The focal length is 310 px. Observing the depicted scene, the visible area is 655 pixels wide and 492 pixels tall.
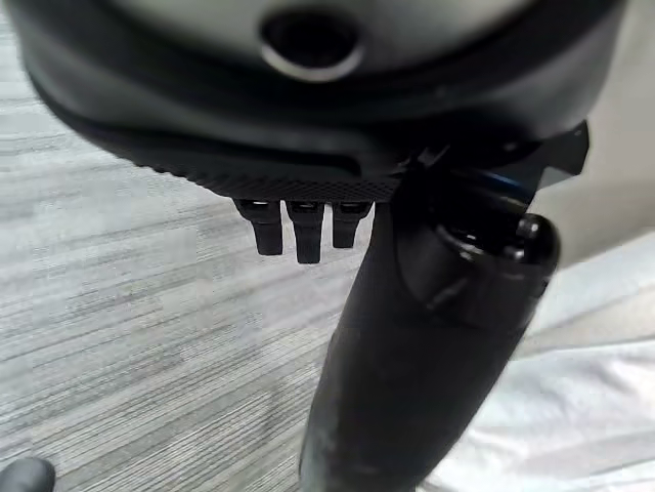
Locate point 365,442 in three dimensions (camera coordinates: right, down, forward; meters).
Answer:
(0.006, 0.046, 0.077)

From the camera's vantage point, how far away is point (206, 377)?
0.585 meters

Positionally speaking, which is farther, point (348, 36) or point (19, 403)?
point (19, 403)

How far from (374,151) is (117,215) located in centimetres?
72.6

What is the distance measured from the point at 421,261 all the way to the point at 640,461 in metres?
0.381

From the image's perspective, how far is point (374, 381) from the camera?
7.2 centimetres

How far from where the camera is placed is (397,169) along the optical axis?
0.064m

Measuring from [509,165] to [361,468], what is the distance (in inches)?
3.11

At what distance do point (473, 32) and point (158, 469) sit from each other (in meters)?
0.686

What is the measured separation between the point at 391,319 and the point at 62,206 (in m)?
0.761

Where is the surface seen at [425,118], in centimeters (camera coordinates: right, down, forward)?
(1.4, -2.3, 5.2)

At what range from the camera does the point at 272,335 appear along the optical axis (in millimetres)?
658

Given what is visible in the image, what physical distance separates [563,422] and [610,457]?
59 millimetres

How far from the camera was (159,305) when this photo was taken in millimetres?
595

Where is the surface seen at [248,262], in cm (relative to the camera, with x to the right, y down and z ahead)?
(-21.0, 1.0, 69.3)

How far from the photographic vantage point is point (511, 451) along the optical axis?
26.5 centimetres

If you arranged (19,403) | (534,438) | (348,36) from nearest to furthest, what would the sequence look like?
(348,36) < (534,438) < (19,403)

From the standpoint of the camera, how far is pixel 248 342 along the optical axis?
24.94 inches

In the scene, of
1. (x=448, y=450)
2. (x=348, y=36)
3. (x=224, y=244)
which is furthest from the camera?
(x=224, y=244)

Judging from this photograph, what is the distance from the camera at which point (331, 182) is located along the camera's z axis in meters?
0.072

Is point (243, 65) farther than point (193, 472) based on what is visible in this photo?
No

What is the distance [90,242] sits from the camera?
1.926 ft

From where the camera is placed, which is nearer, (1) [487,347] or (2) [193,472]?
(1) [487,347]
